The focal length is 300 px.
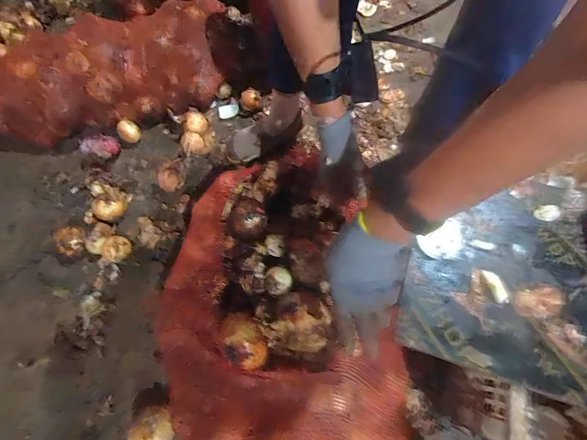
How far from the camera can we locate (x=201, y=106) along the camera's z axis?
0.904 m

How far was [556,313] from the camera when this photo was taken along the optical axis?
1.306 ft

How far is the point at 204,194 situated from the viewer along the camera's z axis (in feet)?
2.157

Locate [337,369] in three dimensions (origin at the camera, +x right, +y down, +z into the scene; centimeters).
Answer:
(6.8, 23.2, 46.7)

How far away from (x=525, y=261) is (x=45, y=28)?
1549mm

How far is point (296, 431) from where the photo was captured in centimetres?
43.8

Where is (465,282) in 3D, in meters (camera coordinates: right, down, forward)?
(0.240, 0.088, 0.419)

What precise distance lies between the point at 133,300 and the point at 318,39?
709 millimetres

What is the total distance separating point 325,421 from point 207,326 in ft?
0.814

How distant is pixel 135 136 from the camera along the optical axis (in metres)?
0.881

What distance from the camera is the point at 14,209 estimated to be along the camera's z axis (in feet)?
3.227

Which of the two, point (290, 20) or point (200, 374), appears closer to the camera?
point (290, 20)

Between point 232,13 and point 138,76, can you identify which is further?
point 232,13

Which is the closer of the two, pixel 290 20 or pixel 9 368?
pixel 290 20

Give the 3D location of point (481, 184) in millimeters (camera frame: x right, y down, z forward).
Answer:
(150, -28, 239)

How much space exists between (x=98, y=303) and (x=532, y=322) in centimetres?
84.3

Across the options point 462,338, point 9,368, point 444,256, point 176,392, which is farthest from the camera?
point 9,368

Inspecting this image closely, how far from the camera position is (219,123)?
2.976 ft

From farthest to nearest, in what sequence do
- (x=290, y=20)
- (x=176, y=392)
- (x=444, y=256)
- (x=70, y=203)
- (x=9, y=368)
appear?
(x=70, y=203)
(x=9, y=368)
(x=176, y=392)
(x=444, y=256)
(x=290, y=20)

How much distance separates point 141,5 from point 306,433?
4.213 ft

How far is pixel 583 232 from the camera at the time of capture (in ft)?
1.419

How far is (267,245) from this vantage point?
24.15 inches

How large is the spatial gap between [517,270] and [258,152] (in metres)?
0.645
